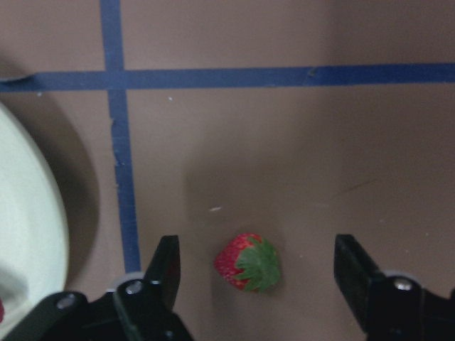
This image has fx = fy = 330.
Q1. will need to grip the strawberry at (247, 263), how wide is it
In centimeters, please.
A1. Around 3.5 cm

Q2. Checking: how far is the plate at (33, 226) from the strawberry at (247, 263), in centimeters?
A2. Around 11.9 cm

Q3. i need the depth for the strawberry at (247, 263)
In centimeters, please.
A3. Around 18.9 cm

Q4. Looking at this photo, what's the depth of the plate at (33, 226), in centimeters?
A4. Around 18.2 cm

